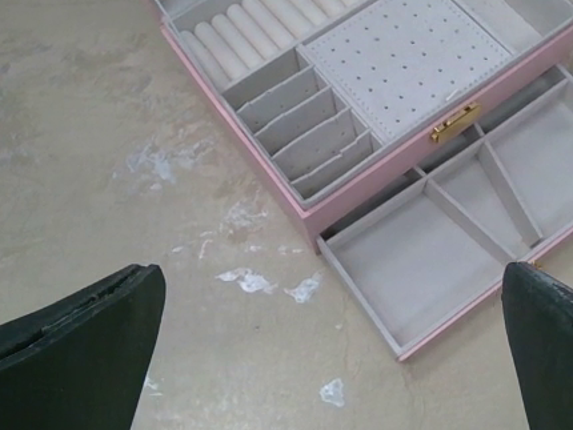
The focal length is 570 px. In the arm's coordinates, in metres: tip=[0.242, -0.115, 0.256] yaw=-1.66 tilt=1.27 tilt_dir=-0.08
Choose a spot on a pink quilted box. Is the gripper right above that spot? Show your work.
Pink quilted box: at (369, 33)
Where the gripper would land: (358, 379)
Offset right in the picture ≈ 0.009 m
Offset up in the picture ≈ 0.212 m
Picture right, in the arm's axes = (cos(yaw), sin(yaw)) = (cos(-1.66), sin(-1.66)) = (-0.089, -0.996)
Picture up, in the arm's axes = (-sin(yaw), cos(yaw)) = (0.996, -0.089)
Move = offset right × picture right + offset up × picture up = 0.009 × (-0.089, -0.996) + 0.212 × (0.996, -0.089) = (0.210, -0.028) m
Target = tip + move = (0.242, -0.115) + (0.210, -0.028) = (0.452, -0.143) m
Distance to move = √(0.210² + (-0.028)²) = 0.212 m
Lined up (within 0.02 m)? 0.212 ≥ 0.02, so no
